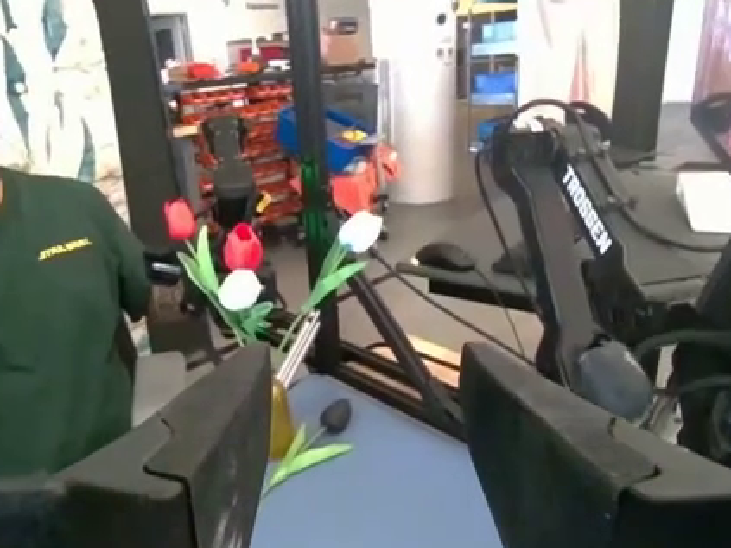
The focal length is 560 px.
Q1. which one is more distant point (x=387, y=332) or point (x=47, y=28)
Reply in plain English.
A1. Point (x=47, y=28), by depth.

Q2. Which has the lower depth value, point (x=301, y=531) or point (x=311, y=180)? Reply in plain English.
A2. Point (x=301, y=531), I think.

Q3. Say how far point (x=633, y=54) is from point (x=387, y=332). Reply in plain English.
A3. About 471.7 cm.

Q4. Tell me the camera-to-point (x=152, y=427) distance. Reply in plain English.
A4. 6.8 cm.

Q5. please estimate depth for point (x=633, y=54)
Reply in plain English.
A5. Its depth is about 457.7 cm.

